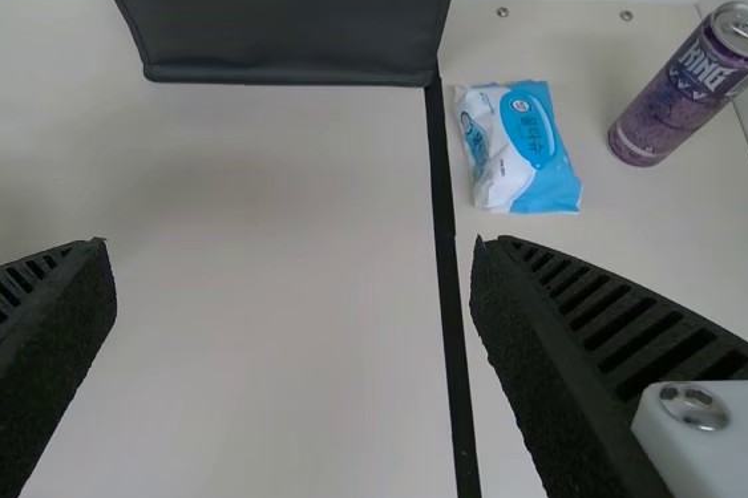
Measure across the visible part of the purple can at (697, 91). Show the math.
Real size ≈ 5.5 cm
Opposite edges: (665, 64), (719, 110)
Apparent size = √((719 − 665)² + (110 − 64)²) = 71 px
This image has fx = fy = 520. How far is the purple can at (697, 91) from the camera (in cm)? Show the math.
Depth = focal length × real size ÷ apparent size = 520 × 5.5 ÷ 71 = 40.3 cm
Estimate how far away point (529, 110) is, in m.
0.464
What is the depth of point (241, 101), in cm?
53.1
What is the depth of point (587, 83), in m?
0.547
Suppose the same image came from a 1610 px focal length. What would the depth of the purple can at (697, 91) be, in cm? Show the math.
Depth = focal length × real size ÷ apparent size = 1610 × 5.5 ÷ 71 = 124.7 cm
